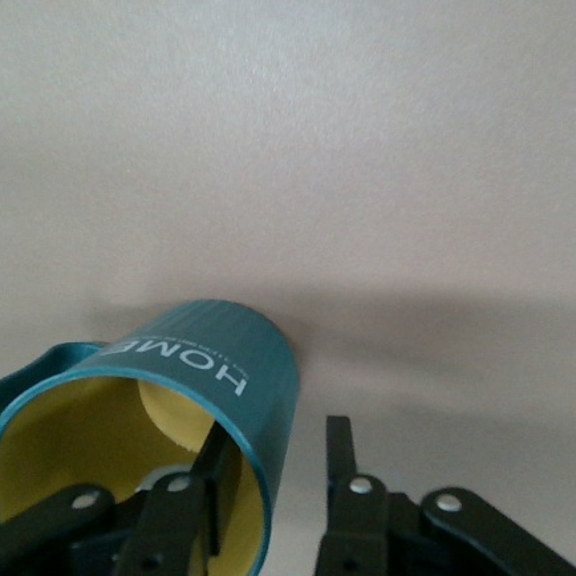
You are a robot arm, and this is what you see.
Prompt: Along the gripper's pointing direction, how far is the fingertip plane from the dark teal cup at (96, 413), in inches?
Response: ~1.5 inches

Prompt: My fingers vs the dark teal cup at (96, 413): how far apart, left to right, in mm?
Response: left 77 millimetres

